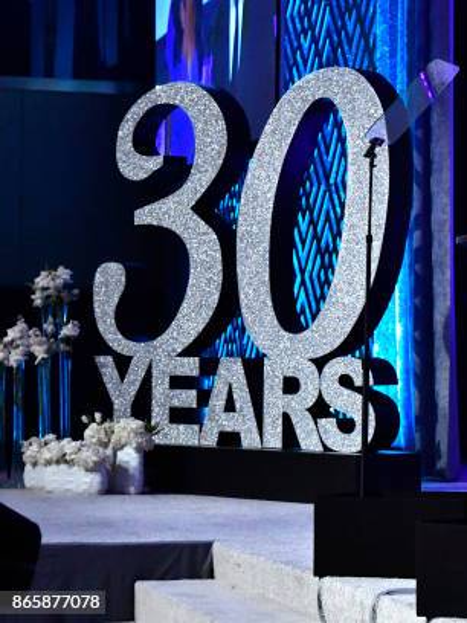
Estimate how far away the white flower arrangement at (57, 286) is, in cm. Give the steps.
Endpoints: (31, 289), (78, 289)
True span ~ 21.0 cm
Apparent span = 78 - 31 = 47 px
Focal length ~ 3200 px
Depth = focal length * true span / apparent span = 3200 * 21.0 / 47 = 1429.8 cm
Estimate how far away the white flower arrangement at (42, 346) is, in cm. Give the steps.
Endpoints: (38, 329), (38, 363)
True span ~ 14.9 cm
Apparent span = 363 - 329 = 34 px
Depth = focal length * true span / apparent span = 3200 * 14.9 / 34 = 1402.4 cm
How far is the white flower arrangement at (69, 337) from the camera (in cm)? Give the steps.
Endpoints: (76, 320), (59, 351)
True span ~ 15.4 cm
Apparent span = sqrt((76 - 59)**2 + (351 - 320)**2) = 35 px
Depth = focal length * true span / apparent span = 3200 * 15.4 / 35 = 1408.0 cm
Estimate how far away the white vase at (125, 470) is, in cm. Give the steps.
Endpoints: (129, 445), (128, 495)
True span ~ 20.1 cm
Apparent span = sqrt((129 - 128)**2 + (495 - 445)**2) = 50 px
Depth = focal length * true span / apparent span = 3200 * 20.1 / 50 = 1286.4 cm
